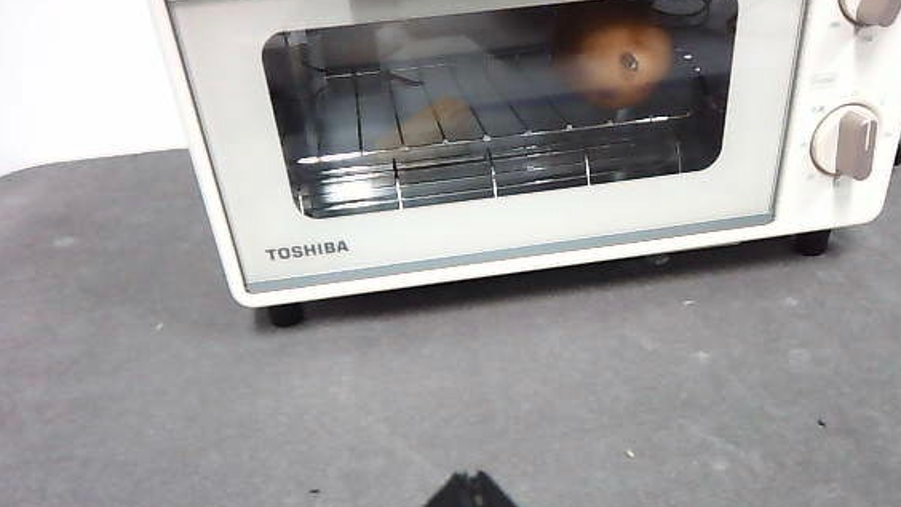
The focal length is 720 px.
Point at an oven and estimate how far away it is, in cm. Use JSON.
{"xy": [504, 245], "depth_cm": 39.5}
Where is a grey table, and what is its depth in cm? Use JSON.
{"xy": [138, 415], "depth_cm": 36.4}
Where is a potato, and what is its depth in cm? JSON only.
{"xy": [620, 58], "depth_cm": 34.8}
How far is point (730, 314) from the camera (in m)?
0.394
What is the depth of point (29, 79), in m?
0.695
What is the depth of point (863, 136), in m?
0.368
